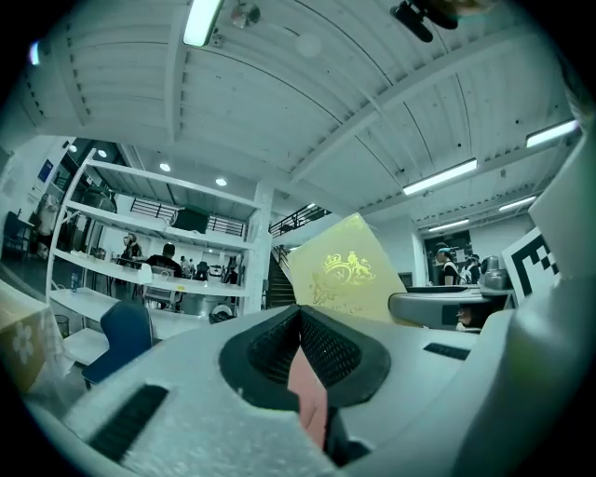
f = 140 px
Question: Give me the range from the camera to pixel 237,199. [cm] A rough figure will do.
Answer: 121

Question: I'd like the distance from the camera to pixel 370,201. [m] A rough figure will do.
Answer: 2.81

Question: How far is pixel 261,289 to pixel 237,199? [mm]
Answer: 1017

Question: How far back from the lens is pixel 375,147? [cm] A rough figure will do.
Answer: 155

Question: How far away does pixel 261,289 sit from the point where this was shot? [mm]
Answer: 1540

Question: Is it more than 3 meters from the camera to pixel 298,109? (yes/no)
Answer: no

